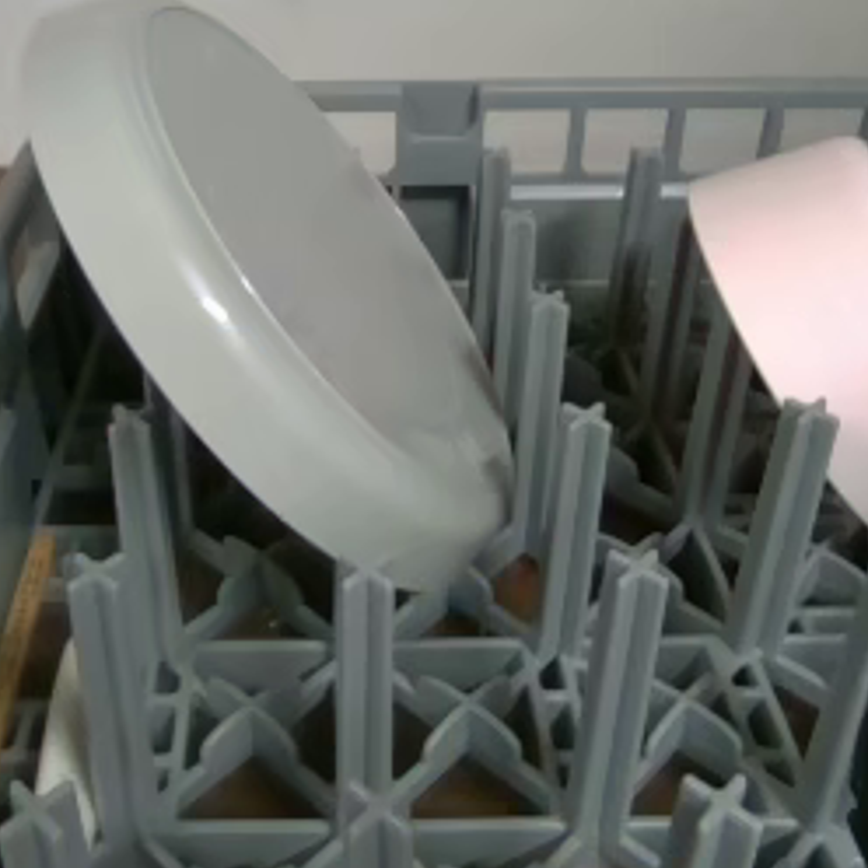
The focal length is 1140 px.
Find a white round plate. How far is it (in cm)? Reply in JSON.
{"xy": [271, 281], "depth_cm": 24.9}
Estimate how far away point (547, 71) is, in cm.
59.8
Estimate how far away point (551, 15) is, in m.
0.583
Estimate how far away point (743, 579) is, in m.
0.295
